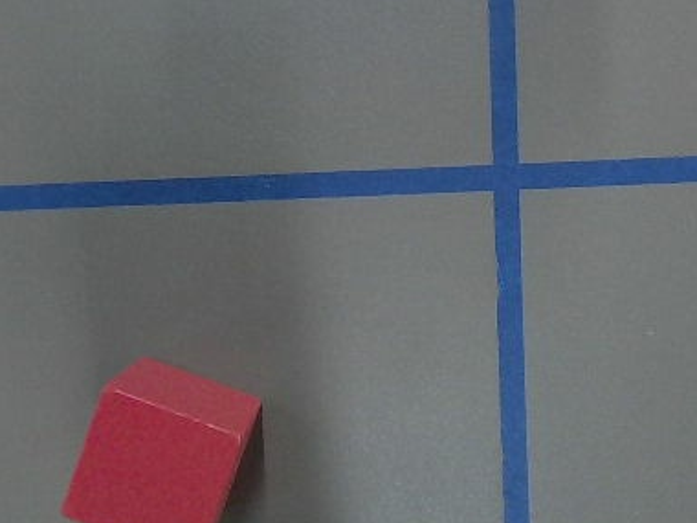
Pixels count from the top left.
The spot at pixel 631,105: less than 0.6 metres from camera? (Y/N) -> Y.
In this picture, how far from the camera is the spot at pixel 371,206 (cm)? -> ~33.3 centimetres.
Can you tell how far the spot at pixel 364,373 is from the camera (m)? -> ~0.340 metres.
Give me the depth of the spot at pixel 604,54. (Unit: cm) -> ~32.3 centimetres.
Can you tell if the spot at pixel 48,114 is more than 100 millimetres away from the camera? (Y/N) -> Y.
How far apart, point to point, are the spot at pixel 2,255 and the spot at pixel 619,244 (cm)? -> ~24.5 centimetres.
